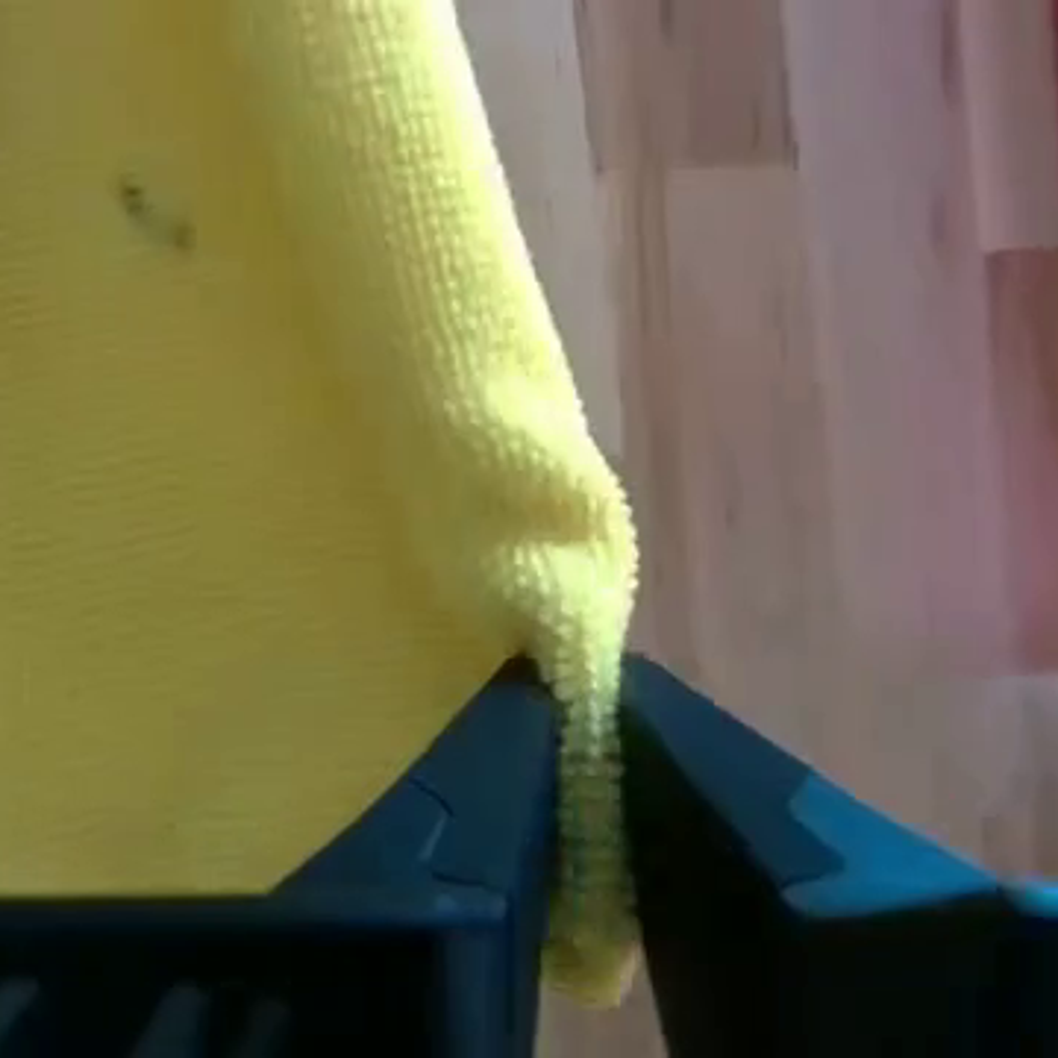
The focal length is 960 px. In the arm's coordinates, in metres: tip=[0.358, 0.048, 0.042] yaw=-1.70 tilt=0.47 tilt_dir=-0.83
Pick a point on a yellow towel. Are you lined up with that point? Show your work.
Yellow towel: at (583, 601)
Going straight down, the gripper lands at: (458, 645)
Gap right in the image ≈ -0.005 m (measured parallel to the ground, though from here the point appears right of the landing spot)
Gap up in the image ≈ 0.012 m
Image right, in the arm's axes = (cos(yaw), sin(yaw)) = (cos(-1.70), sin(-1.70)) = (-0.129, -0.992)
Image up, in the arm's axes = (-sin(yaw), cos(yaw)) = (0.992, -0.129)
Move = gap right × image right + gap up × image up = -0.005 × (-0.129, -0.992) + 0.012 × (0.992, -0.129) = (0.013, 0.003) m
Target = tip + move = (0.358, 0.048) + (0.013, 0.003) = (0.371, 0.051) m
Length of the move = √(0.013² + 0.003²) = 0.013 m
Lined up (within 0.02 m)? 0.013 < 0.02, so yes
